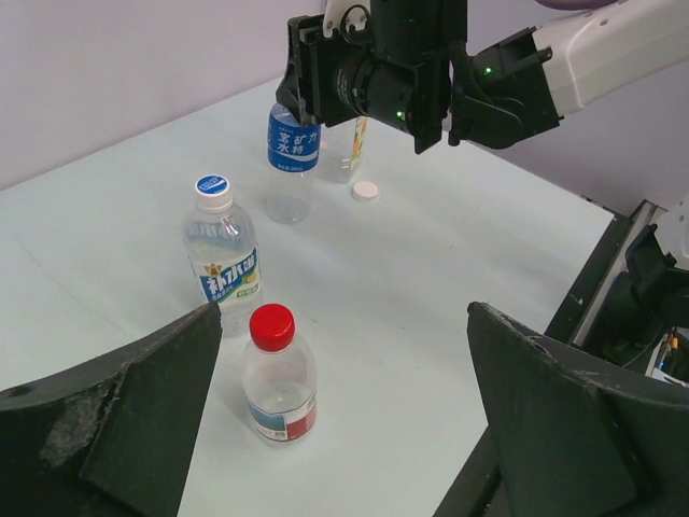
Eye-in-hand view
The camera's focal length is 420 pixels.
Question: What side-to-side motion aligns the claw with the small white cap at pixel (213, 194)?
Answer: left by 10.8 cm

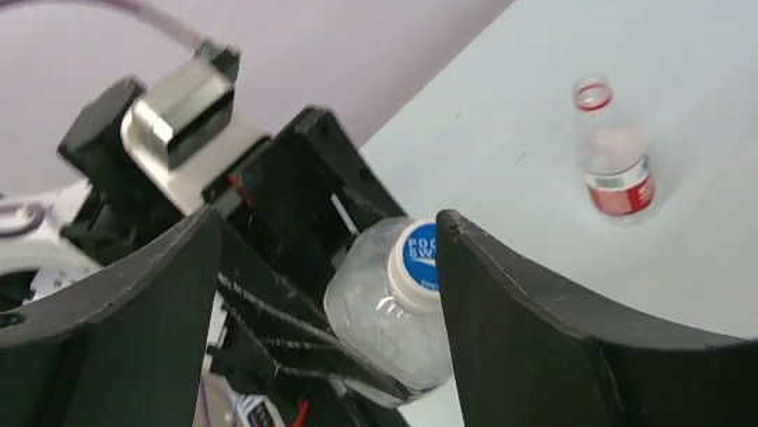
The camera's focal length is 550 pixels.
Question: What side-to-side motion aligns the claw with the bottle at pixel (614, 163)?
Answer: right by 26.1 cm

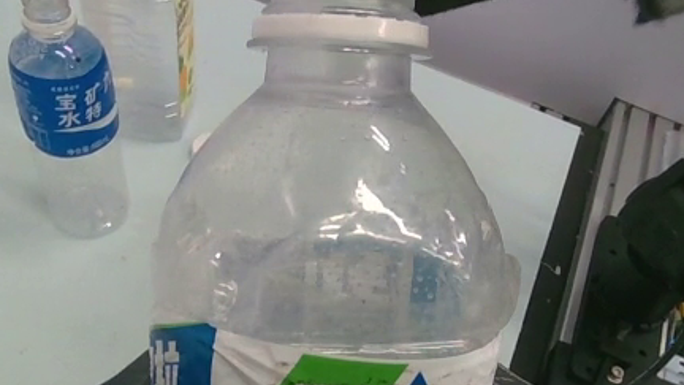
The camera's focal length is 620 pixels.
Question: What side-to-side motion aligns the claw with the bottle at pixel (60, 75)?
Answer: left by 16.6 cm

